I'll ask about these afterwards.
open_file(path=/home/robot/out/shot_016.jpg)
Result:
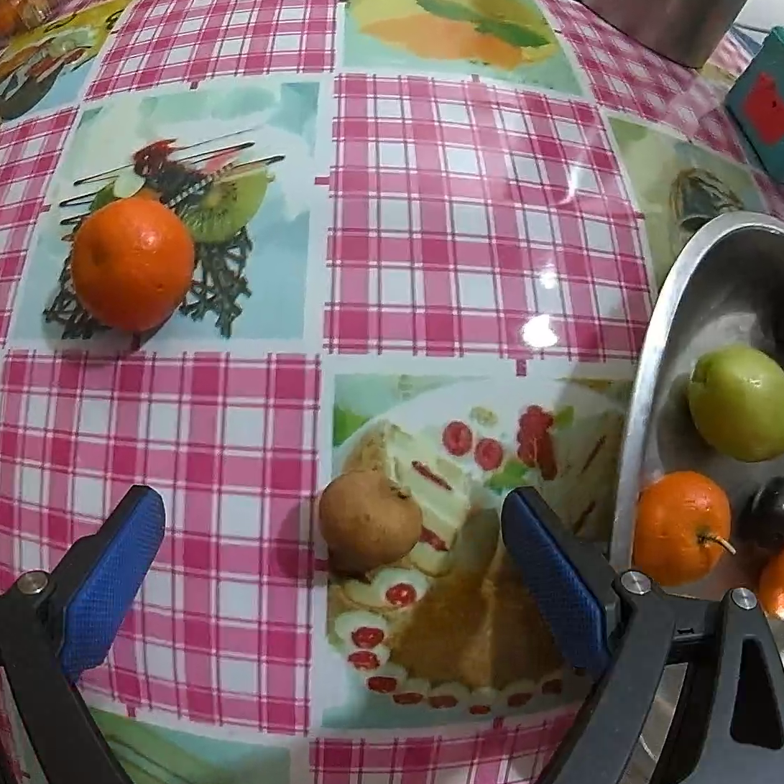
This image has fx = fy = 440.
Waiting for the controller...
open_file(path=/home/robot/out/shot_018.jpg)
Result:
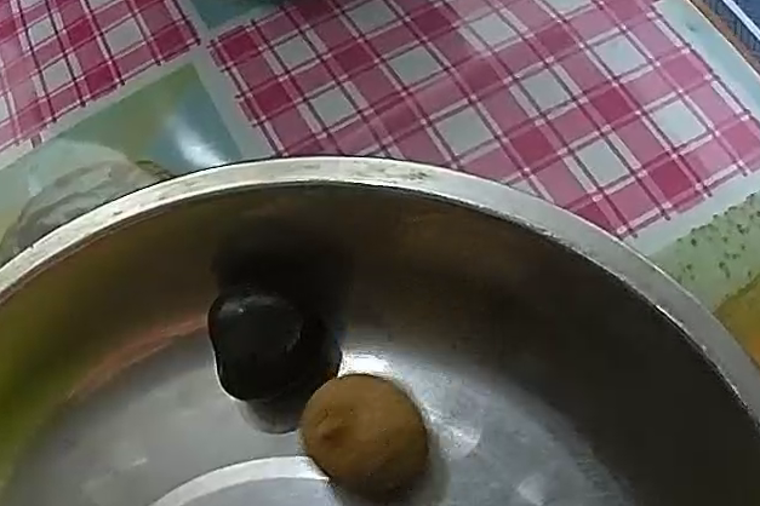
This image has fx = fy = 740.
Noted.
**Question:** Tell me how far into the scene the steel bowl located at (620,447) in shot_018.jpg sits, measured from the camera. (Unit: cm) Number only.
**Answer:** 14.5

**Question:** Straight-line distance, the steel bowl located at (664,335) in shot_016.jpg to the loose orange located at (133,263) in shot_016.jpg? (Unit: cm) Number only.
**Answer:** 14.6

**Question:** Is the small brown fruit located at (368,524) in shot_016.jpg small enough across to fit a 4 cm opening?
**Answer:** Yep

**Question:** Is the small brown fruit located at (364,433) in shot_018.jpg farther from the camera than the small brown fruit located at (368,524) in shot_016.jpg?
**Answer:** Yep

